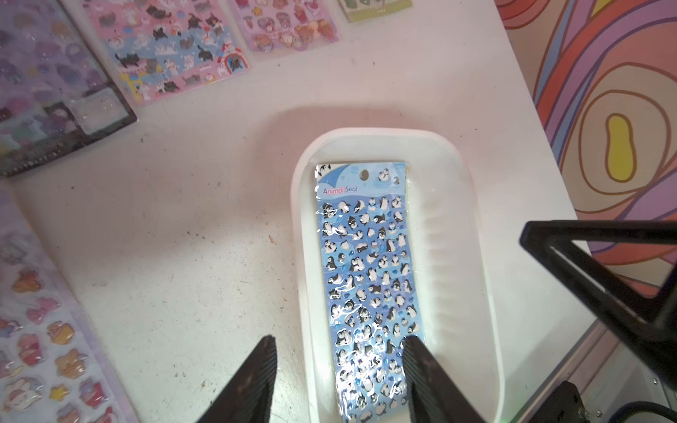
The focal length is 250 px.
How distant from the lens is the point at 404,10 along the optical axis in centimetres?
30.0

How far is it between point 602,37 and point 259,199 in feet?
1.582

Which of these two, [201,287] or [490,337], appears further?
[490,337]

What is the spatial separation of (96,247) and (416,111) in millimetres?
313

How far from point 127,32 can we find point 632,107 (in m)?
0.573

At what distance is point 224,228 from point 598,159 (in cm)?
52.7

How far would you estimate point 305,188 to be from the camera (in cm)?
23.3

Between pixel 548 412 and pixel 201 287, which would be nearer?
pixel 201 287

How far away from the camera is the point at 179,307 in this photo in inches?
7.41

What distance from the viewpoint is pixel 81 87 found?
0.594 feet

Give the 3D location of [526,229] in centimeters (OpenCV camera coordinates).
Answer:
(11.8, 1.1, 15.7)

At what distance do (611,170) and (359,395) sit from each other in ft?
1.529

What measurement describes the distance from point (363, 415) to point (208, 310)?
0.535 ft

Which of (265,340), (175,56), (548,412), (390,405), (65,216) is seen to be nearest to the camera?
(265,340)

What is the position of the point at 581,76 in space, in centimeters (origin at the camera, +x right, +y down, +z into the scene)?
(35.4, -18.3, 36.3)

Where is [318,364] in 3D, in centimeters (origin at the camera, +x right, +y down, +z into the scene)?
(-1.7, 12.5, 21.9)

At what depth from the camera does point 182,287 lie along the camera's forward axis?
0.625 ft

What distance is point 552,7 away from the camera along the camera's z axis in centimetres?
36.3

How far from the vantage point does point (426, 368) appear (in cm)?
7.6

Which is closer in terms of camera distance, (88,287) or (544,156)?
(88,287)

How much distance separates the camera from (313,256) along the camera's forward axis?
9.03 inches

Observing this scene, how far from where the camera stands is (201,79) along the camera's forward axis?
0.211m

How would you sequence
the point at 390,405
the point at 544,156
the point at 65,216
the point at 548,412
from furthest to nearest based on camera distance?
the point at 544,156
the point at 548,412
the point at 390,405
the point at 65,216
